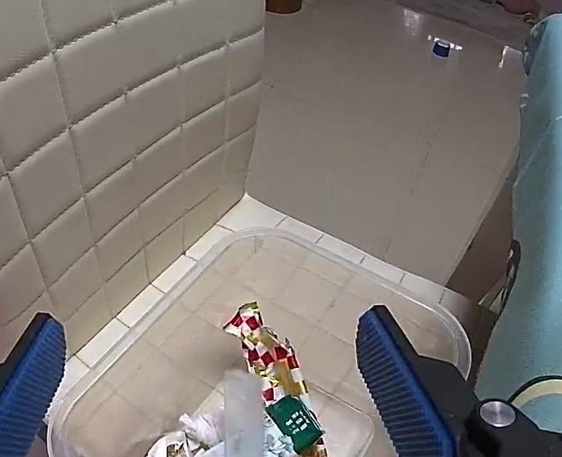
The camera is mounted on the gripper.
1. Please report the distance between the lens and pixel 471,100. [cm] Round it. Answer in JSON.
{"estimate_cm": 181}
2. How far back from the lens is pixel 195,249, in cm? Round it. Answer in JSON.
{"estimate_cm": 60}
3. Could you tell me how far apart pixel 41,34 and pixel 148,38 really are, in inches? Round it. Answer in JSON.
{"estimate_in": 4}
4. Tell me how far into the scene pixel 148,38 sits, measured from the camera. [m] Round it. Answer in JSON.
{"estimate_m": 0.37}
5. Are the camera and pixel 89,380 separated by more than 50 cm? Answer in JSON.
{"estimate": false}
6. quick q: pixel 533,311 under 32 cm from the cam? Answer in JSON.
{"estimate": true}
